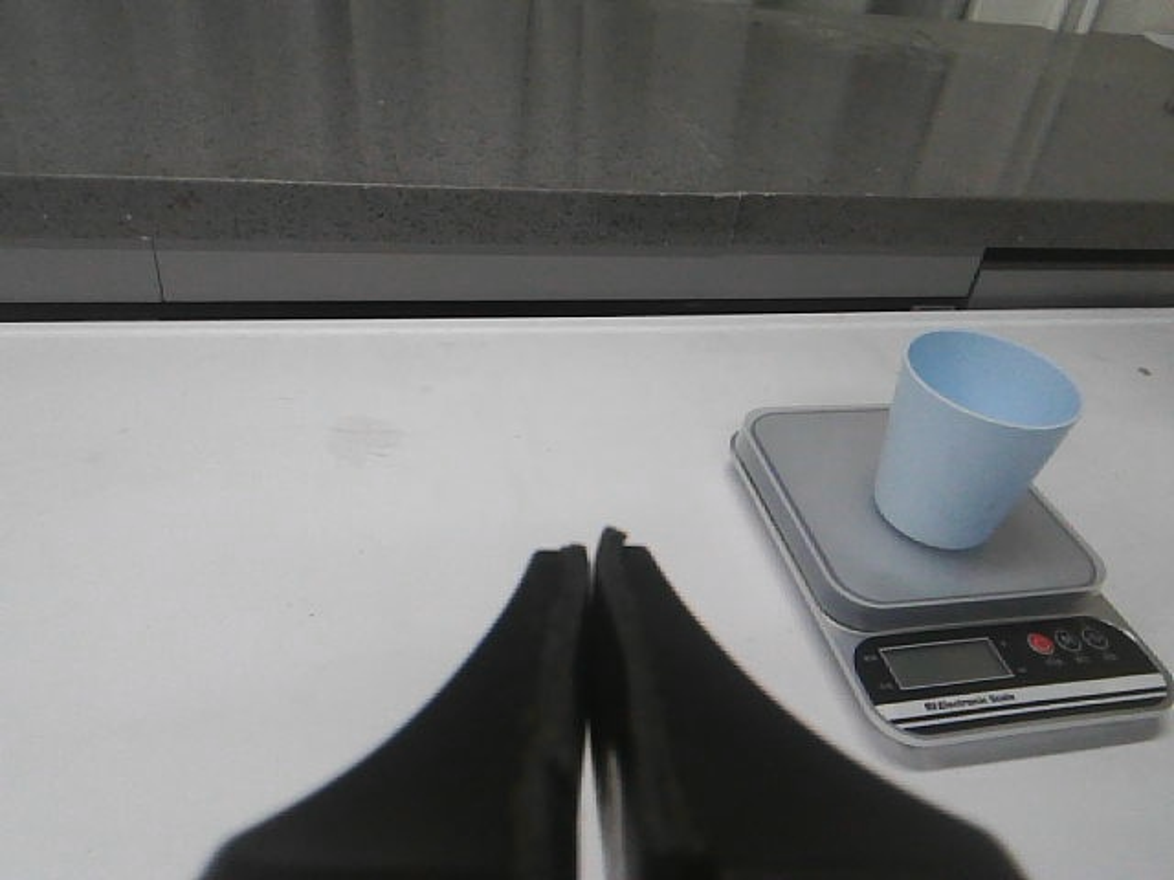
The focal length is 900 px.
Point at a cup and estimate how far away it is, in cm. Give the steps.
Location: (936, 499)
Opposite edges: (938, 546), (1006, 341)
Apparent size = sqrt((1006 - 938)^2 + (546 - 341)^2) = 216 px
Actual size ≈ 10.2 cm
Depth = focal length * actual size / apparent size = 900 * 10.2 / 216 = 42.5 cm
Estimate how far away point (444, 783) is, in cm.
6.7
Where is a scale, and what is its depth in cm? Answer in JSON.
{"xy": [993, 640], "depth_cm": 40.5}
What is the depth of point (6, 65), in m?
0.659
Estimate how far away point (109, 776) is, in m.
0.331
